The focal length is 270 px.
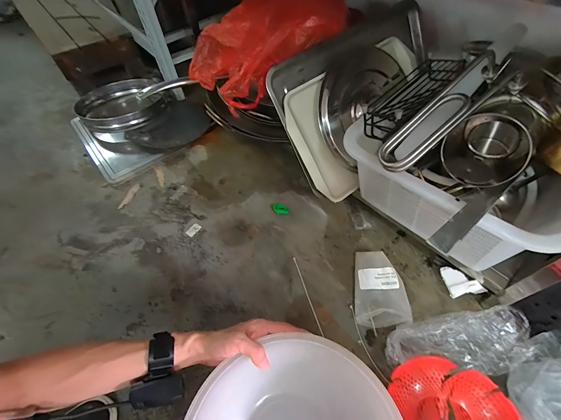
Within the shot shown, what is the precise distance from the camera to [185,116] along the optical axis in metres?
1.07

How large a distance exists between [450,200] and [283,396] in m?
0.43

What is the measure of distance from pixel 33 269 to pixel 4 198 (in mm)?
316

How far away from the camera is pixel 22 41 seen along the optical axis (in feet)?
4.39

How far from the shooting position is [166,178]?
2.841 feet

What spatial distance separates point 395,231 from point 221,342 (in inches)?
21.17

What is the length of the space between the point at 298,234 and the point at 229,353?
1.266ft

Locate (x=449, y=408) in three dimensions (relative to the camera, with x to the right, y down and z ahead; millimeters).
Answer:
(308, 362, 500)

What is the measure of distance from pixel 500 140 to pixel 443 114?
0.16 m

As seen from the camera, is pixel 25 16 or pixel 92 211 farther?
pixel 25 16

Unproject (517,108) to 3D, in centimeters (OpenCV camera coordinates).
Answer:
(45.3, -19.3, 52.4)

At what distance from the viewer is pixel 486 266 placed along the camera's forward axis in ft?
1.81

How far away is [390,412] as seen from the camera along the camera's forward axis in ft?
1.24

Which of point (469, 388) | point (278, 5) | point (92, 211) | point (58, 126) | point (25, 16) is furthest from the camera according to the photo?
point (25, 16)

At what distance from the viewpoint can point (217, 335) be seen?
42.1 cm

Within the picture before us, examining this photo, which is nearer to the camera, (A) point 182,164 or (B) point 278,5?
(B) point 278,5

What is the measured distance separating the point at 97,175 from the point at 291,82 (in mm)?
680

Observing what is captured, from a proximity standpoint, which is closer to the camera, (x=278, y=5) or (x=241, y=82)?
(x=278, y=5)

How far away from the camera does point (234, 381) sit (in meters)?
0.43

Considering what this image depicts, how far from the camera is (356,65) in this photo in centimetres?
73.2

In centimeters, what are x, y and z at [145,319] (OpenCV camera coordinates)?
(-30.1, 24.4, 61.2)

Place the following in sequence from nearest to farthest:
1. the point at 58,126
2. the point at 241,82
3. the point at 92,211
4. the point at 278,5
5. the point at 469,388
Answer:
the point at 469,388
the point at 278,5
the point at 241,82
the point at 92,211
the point at 58,126

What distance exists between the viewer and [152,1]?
2.929 feet
